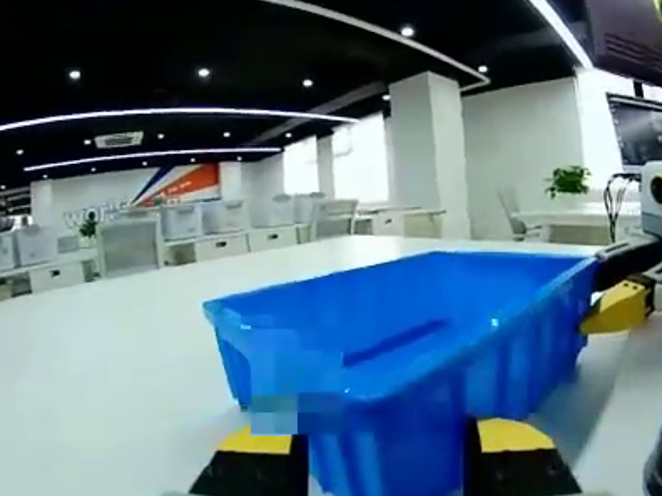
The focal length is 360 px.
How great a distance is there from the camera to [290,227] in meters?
2.72

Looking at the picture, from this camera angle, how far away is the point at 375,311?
286 millimetres

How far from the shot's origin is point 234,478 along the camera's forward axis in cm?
7.0

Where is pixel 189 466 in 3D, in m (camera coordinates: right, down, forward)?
(-0.083, 0.119, 0.157)

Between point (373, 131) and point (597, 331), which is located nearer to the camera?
point (597, 331)

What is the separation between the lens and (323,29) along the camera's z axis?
3300 mm

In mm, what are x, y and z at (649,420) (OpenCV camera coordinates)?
(174, 100, 119)

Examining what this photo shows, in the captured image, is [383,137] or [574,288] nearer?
[574,288]

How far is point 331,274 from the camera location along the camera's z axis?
0.27 m

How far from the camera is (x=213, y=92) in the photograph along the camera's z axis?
466.8cm

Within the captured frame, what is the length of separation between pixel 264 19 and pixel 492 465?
151.58 inches

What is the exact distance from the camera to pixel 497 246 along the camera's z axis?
0.81 metres

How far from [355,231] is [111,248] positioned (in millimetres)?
2064

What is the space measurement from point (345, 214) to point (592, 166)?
11.167ft

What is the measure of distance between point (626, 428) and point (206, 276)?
77.3 centimetres

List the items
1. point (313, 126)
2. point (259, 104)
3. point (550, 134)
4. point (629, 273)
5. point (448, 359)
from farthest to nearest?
point (313, 126) → point (259, 104) → point (550, 134) → point (629, 273) → point (448, 359)

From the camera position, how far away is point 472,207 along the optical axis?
16.598 ft

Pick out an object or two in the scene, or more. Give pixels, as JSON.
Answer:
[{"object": "blue box", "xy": [408, 363]}, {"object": "white table", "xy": [57, 396]}]
